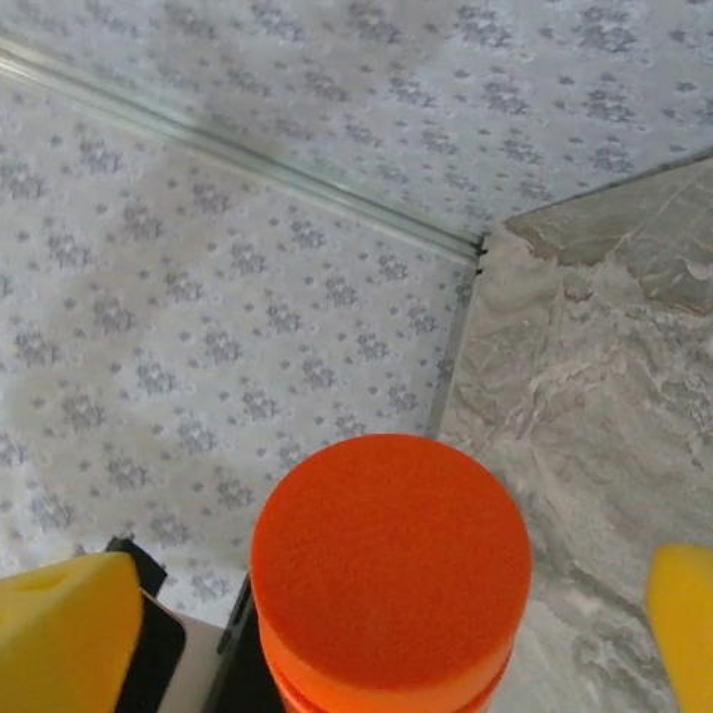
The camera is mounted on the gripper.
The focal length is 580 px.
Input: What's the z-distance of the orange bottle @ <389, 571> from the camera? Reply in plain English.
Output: From where the picture was taken, the orange bottle @ <389, 571> is about 0.095 m away.
